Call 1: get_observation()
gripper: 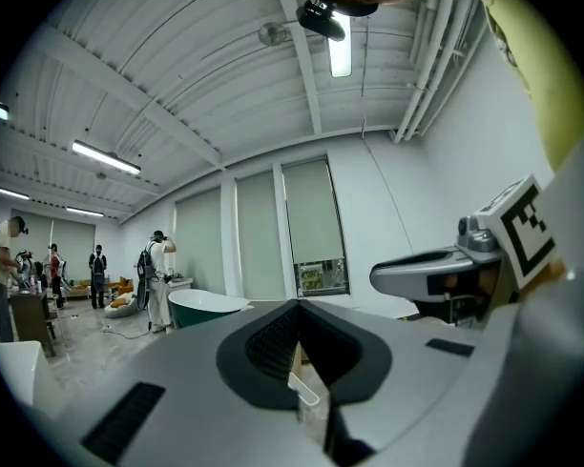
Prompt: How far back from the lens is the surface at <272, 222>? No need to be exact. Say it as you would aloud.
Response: seven feet

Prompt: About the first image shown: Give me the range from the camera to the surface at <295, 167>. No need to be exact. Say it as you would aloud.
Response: seven feet

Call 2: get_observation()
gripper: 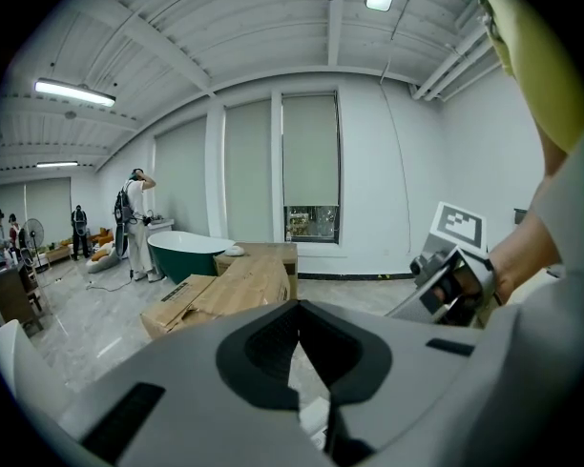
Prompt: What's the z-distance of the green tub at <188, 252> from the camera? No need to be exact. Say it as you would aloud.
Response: four feet

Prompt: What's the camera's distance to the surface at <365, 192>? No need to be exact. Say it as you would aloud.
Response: five feet

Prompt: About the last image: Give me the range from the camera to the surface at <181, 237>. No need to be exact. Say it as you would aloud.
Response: six feet

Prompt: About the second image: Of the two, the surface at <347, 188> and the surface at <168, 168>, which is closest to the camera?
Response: the surface at <347, 188>

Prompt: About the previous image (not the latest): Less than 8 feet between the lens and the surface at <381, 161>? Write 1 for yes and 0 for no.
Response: 1

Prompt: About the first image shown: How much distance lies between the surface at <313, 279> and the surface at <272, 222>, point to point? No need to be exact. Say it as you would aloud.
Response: three feet

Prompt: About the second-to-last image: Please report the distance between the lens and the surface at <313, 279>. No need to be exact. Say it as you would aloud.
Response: seven feet

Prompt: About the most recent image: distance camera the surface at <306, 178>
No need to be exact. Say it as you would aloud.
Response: six feet

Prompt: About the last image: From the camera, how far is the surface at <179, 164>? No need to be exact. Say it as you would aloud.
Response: six feet

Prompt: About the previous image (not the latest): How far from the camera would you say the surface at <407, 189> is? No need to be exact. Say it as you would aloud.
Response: five feet

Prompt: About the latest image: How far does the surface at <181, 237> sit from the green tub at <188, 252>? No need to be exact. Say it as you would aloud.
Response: two feet

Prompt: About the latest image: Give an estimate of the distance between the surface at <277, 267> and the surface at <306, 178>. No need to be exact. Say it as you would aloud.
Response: four feet

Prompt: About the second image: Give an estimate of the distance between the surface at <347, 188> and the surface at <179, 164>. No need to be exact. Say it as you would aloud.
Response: nine feet

